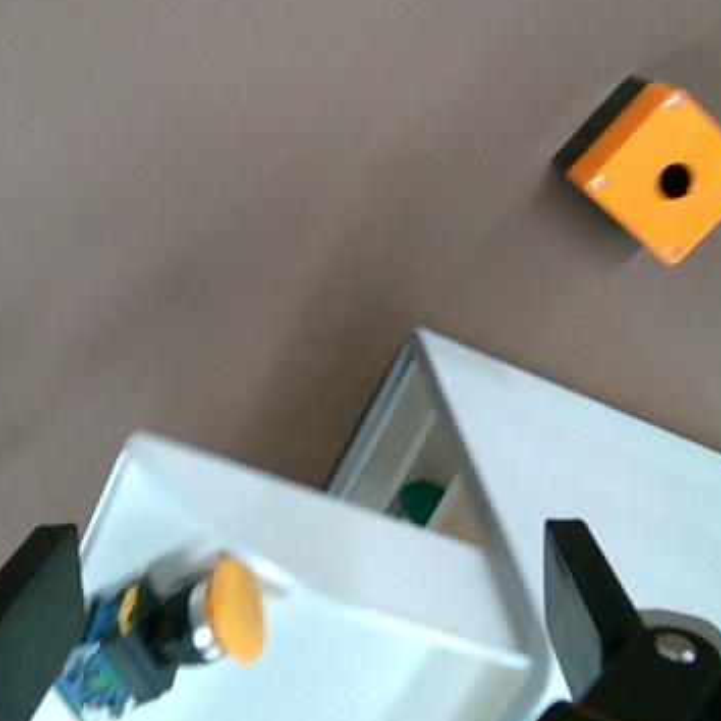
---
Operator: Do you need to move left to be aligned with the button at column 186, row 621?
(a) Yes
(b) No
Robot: (a)
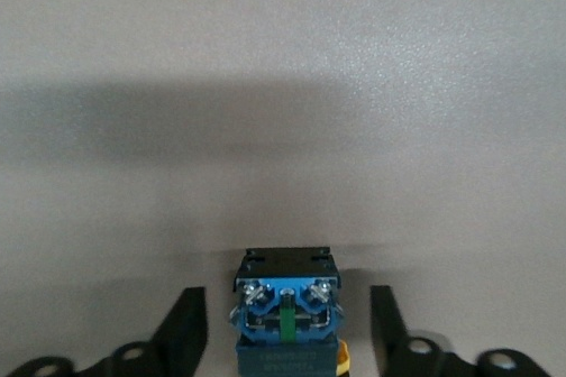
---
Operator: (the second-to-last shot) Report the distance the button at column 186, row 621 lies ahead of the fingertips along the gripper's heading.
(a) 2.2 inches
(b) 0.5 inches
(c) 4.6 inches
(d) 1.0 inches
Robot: (c)
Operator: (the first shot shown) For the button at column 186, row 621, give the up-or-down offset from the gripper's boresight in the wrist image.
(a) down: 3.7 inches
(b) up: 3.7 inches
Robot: (a)
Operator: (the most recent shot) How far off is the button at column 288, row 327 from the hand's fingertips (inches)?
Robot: 1.1 inches
